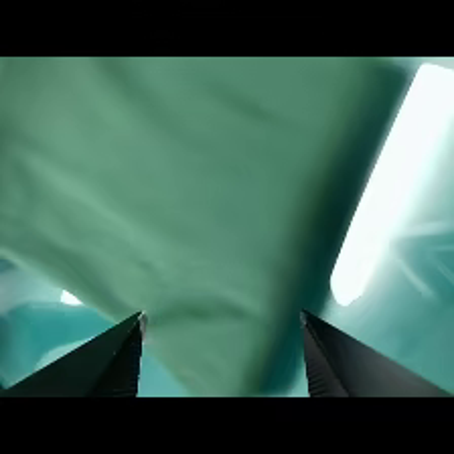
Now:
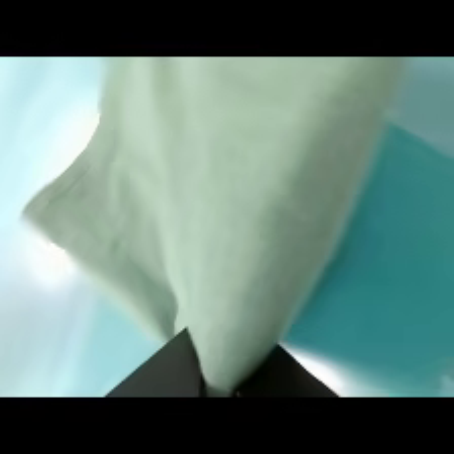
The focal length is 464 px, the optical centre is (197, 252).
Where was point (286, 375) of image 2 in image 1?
on the gripper
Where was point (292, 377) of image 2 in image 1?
on the gripper
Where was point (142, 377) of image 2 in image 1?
on the gripper
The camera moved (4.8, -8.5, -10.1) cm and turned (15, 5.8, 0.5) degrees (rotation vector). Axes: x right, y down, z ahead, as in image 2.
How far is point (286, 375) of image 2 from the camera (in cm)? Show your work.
Same point in image 1: it moves with the camera, so can't triangulate
Depth by eye: about 11.3 cm
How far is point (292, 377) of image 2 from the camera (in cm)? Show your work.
Same point in image 1: it moves with the camera, so can't triangulate
Depth by eye: about 11.2 cm
